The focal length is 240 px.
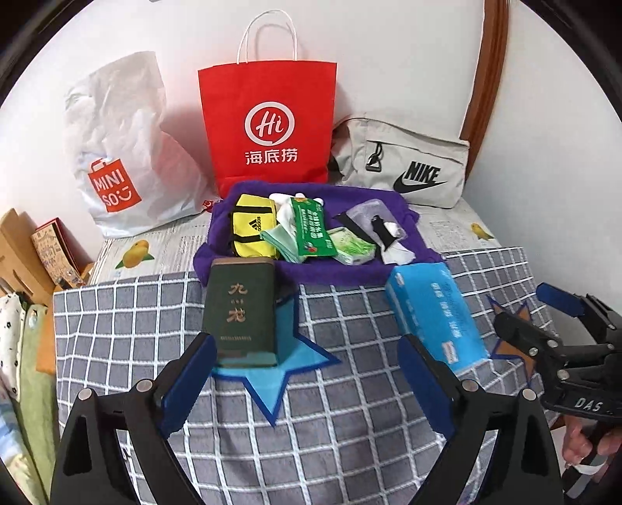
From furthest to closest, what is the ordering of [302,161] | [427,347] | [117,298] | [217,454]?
[302,161]
[117,298]
[427,347]
[217,454]

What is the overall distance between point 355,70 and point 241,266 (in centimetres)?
49.6

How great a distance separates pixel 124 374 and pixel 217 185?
388mm

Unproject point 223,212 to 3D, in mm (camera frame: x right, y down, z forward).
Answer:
(-140, -97, 376)

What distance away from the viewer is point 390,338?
0.965 ft

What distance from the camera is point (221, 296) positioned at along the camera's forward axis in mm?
249

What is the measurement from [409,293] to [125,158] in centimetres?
44.0

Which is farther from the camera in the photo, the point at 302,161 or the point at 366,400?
the point at 302,161

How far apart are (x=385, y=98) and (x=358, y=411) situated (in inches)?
25.08

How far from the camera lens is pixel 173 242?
14.85 inches

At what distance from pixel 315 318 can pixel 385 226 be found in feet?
0.66

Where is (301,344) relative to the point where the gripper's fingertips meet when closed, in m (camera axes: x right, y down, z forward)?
(-0.006, 0.057, 0.153)

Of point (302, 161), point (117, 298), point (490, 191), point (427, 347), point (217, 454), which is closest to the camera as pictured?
point (217, 454)

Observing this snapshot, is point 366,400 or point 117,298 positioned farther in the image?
point 117,298

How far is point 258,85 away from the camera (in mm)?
293

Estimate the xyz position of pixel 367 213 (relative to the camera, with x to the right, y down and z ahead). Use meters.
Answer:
(0.114, -0.108, 0.433)

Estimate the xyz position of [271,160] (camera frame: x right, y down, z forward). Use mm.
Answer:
(-66, -205, 410)

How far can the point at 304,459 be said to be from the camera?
195mm

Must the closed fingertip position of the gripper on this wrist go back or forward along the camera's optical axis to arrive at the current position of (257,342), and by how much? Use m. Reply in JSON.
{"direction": "forward", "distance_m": 0.090}

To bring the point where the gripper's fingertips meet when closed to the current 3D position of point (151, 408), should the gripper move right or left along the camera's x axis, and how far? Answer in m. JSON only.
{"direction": "left", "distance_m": 0.052}

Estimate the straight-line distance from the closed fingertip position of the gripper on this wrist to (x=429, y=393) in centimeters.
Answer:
7.5

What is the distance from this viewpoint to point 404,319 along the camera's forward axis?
284 millimetres

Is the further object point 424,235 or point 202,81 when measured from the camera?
point 424,235

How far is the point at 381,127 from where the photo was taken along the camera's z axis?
40.1 centimetres

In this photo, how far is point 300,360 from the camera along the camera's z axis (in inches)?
10.66

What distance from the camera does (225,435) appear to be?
0.20 meters

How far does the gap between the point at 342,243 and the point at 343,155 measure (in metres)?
0.23
